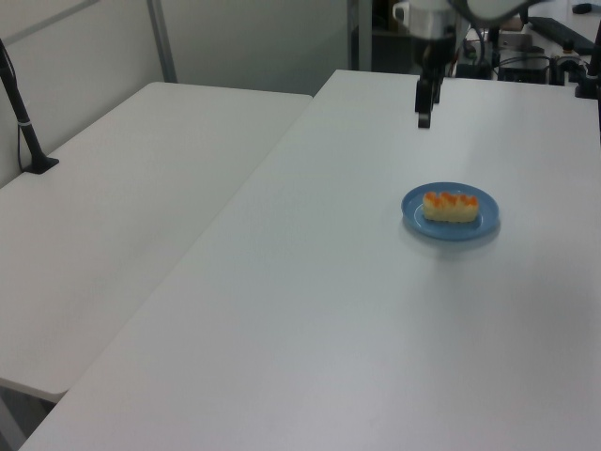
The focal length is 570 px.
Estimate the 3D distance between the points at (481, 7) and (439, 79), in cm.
21.3
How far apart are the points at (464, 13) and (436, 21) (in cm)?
9.5
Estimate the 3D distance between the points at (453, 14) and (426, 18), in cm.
4.2
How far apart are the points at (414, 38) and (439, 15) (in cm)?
7.2
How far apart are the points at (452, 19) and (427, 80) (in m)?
0.107
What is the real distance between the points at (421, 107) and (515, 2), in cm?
25.5
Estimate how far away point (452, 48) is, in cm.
97.5
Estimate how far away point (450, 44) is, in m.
0.966
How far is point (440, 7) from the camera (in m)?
0.909
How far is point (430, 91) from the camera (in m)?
0.980
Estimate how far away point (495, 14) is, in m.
0.809
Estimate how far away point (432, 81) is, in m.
0.997
